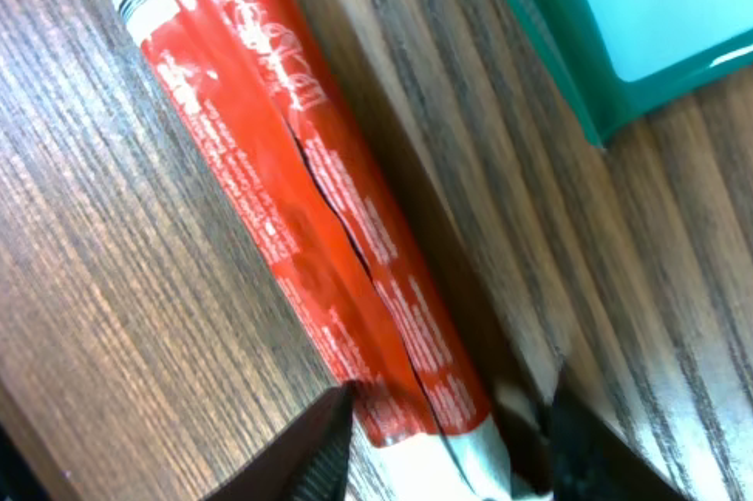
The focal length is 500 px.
The forward distance from the fingertips along the approach axis to the barcode is 1.4 cm.
The forward distance from the fingertips along the approach axis to the long red foil stick packet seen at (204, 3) is 1.2 cm.
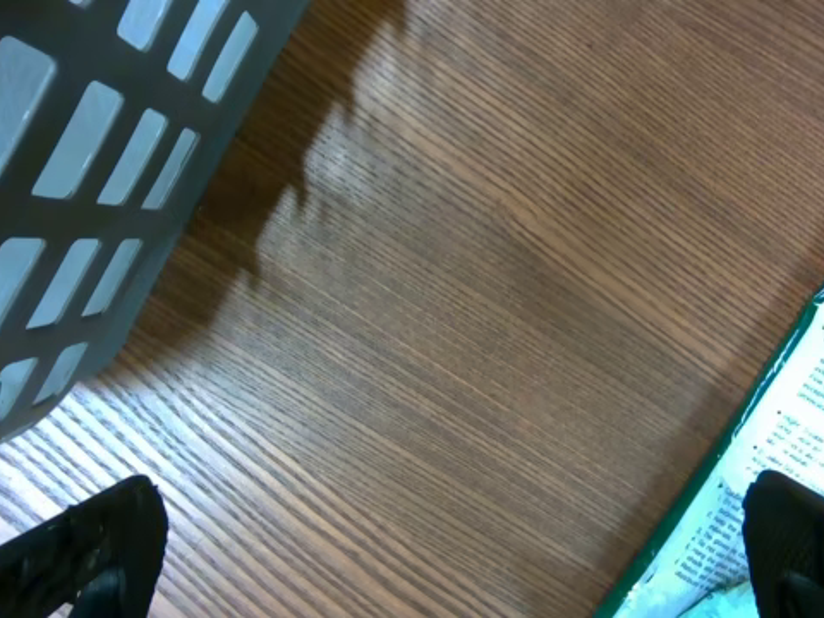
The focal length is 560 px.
The forward distance from the fingertips along the approach axis to the grey basket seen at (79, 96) is 6.2 cm.
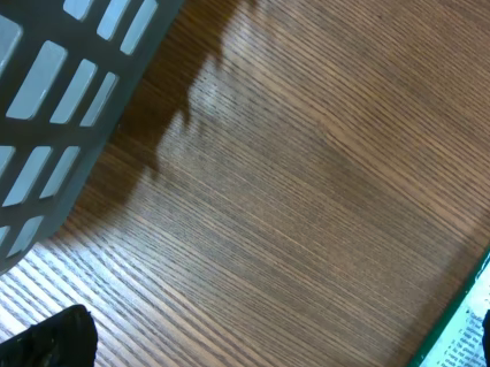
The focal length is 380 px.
The forward distance from the fingertips along the approach axis to the grey basket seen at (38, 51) is 6.2 cm.
